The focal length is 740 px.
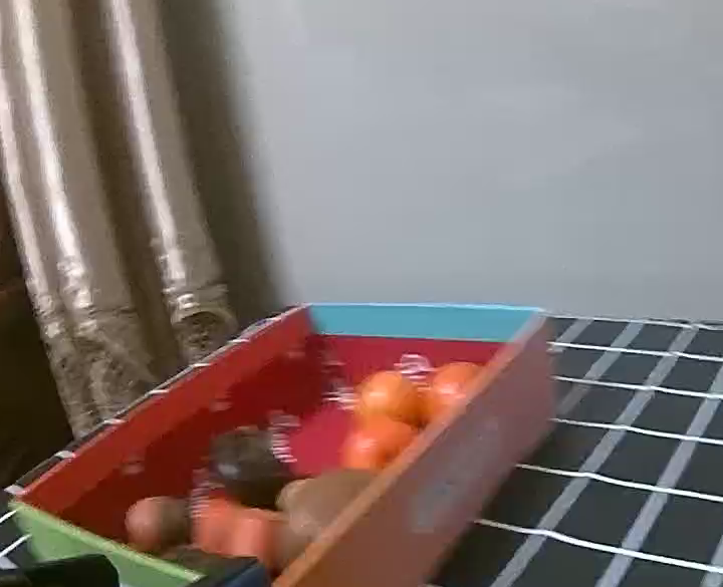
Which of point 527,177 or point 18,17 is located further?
point 18,17

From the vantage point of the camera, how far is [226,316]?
2.484 ft

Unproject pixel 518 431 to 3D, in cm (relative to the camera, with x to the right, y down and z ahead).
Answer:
(7.6, 6.7, 35.2)

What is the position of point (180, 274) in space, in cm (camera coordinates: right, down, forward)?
(-18.1, -2.2, 73.1)

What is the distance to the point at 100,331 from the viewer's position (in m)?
0.713

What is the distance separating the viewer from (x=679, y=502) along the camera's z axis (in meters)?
0.295

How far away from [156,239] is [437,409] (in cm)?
45.1

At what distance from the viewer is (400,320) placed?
0.447 meters

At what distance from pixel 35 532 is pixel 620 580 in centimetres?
25.1

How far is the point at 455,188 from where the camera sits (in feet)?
1.994

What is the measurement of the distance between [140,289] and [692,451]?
1.875 ft

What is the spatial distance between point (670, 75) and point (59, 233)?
0.565 metres

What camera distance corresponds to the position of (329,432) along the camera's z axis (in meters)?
0.432

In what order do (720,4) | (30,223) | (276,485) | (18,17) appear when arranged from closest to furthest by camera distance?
(276,485) → (720,4) → (18,17) → (30,223)

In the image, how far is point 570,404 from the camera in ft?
1.323

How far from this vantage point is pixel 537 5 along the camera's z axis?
51.3 centimetres

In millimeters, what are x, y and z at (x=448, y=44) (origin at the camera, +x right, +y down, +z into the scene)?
(62, -199, 569)

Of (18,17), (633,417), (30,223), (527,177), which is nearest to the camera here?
(633,417)

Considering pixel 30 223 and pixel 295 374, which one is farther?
pixel 30 223

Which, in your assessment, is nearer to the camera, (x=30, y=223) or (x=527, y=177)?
(x=527, y=177)

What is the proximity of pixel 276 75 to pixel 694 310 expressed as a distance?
434mm

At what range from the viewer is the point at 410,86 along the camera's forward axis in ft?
1.985

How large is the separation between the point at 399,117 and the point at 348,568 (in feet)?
1.479
